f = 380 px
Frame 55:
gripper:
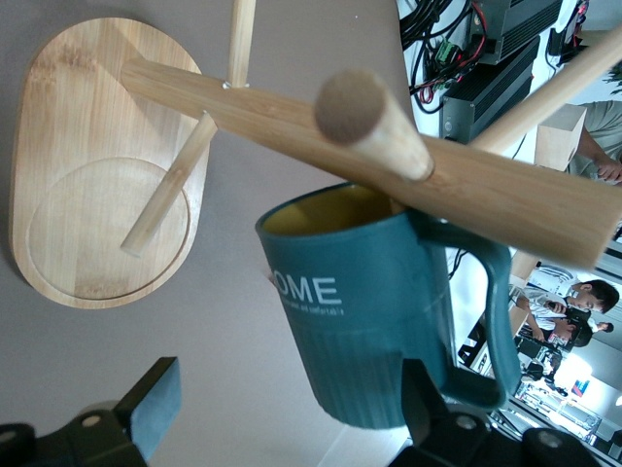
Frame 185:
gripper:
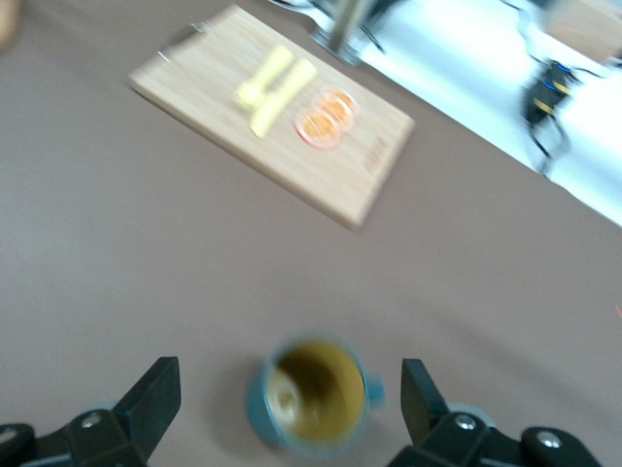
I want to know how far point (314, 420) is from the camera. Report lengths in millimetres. About 341 mm
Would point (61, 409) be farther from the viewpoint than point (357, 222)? No
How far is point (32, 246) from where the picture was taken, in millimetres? About 350 mm
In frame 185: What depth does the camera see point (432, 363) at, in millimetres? About 423 mm
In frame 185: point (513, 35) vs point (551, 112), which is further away Point (513, 35)
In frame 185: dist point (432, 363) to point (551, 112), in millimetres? About 597 mm
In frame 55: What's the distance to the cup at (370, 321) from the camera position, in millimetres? About 144 mm
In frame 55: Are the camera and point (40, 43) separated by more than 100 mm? Yes
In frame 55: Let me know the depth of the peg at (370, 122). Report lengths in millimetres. About 60 mm
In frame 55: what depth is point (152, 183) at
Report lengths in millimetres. About 305 mm
